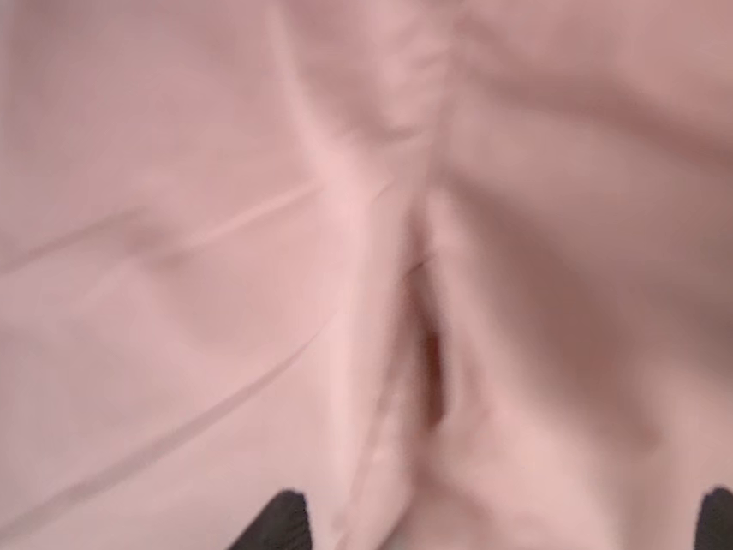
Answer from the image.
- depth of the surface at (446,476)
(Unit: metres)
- 0.201 m or so.
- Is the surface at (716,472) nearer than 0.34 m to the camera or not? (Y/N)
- Y
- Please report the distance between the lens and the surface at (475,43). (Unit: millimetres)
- It's roughly 198 mm from the lens.
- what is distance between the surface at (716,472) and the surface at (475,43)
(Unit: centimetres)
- roughly 15.3 cm
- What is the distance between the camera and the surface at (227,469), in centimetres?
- Roughly 24.3 cm from the viewpoint.
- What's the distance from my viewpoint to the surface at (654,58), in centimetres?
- I'd say 16.8 cm.
